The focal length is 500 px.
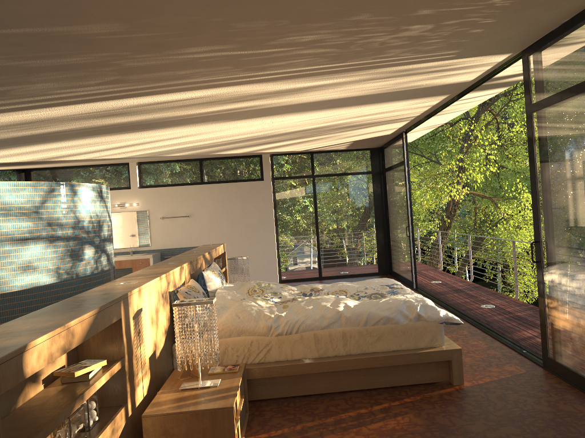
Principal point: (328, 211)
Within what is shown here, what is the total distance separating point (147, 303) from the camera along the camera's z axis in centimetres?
312

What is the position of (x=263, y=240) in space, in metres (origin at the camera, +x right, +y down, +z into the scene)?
(-1.23, 0.56, 9.55)

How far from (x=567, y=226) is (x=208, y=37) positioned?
267cm

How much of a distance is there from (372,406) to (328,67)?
88.7 inches

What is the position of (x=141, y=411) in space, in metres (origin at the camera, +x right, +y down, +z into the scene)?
(-1.06, 1.14, 2.87)

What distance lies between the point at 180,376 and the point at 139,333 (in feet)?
1.53

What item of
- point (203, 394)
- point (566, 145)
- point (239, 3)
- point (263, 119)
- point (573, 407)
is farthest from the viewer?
point (263, 119)

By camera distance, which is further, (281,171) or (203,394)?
(281,171)

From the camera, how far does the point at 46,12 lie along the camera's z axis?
5.37 feet

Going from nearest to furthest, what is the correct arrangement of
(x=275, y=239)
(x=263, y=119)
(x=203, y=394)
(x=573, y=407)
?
(x=203, y=394), (x=573, y=407), (x=263, y=119), (x=275, y=239)

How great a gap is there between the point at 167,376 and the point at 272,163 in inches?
256

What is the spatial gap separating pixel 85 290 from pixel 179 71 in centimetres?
262

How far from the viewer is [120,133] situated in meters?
3.60

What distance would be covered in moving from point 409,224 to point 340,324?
14.5 feet

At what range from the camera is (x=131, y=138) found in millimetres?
3876

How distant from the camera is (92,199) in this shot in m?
4.51

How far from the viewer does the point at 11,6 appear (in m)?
1.55

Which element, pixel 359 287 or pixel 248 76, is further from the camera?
pixel 359 287

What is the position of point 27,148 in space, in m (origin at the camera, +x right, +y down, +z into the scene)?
(-2.04, -0.43, 3.43)

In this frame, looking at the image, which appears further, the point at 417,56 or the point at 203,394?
the point at 417,56

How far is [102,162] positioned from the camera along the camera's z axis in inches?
265

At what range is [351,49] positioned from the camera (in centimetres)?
283

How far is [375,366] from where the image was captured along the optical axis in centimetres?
365
